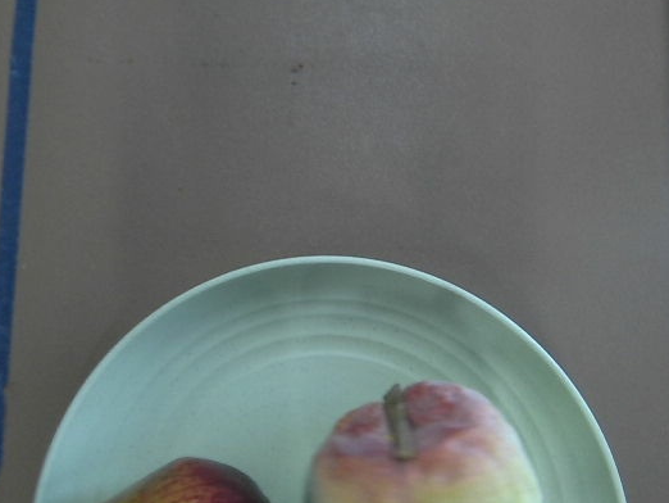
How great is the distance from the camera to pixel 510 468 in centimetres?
19.4

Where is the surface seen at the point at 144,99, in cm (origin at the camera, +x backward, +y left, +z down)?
(-27.8, 9.0, -7.1)

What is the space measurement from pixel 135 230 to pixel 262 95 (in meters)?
0.09

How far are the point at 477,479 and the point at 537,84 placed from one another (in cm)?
18.0

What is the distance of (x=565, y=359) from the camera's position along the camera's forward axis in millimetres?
264

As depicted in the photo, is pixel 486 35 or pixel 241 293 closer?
pixel 241 293

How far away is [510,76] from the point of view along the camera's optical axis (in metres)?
0.28

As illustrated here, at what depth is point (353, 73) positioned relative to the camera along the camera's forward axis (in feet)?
0.91

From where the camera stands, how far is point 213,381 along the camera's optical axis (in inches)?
10.04

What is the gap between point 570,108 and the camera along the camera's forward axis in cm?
27.6

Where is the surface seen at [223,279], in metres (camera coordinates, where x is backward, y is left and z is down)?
(-0.238, 0.045, 0.011)

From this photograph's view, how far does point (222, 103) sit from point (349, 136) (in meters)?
0.06

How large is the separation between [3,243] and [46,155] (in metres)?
0.04

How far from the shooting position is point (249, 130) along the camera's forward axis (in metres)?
0.28

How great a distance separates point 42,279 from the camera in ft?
0.88

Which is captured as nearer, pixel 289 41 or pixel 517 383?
pixel 517 383

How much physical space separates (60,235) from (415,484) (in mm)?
193

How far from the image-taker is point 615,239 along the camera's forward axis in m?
0.27

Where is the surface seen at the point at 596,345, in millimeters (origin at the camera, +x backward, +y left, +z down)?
(-265, -116, 42)

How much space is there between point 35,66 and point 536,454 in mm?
288

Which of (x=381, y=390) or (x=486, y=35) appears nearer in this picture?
(x=381, y=390)
